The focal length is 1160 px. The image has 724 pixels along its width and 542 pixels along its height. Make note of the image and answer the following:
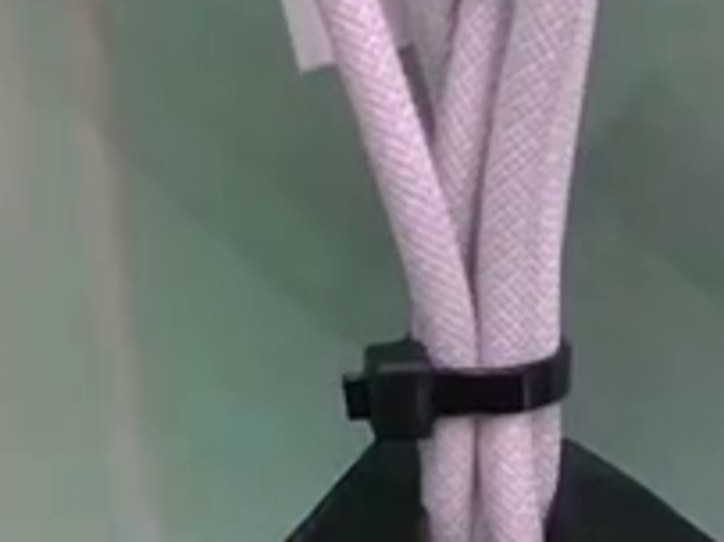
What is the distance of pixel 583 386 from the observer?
0.112 m

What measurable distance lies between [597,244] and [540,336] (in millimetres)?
21

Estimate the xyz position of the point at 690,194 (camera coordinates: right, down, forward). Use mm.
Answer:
(30, -7, 105)

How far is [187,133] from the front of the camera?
11.7 centimetres

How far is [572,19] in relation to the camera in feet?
0.280

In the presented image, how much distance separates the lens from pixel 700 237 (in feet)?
0.347

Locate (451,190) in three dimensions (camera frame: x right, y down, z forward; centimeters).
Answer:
(0.7, -0.6, 9.1)

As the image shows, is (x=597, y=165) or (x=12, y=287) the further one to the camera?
(x=12, y=287)

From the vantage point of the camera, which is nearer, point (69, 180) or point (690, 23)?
point (690, 23)

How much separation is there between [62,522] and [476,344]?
2.59 inches

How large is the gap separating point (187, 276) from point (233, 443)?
0.019 metres

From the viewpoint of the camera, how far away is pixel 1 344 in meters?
0.130

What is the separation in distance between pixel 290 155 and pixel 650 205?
0.035m

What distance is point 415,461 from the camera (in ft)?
0.314

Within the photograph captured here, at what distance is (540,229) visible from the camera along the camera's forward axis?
89mm

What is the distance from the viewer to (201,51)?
0.114 metres

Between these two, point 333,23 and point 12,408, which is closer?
point 333,23

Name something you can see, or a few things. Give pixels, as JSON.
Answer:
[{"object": "black tie", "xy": [458, 390]}]
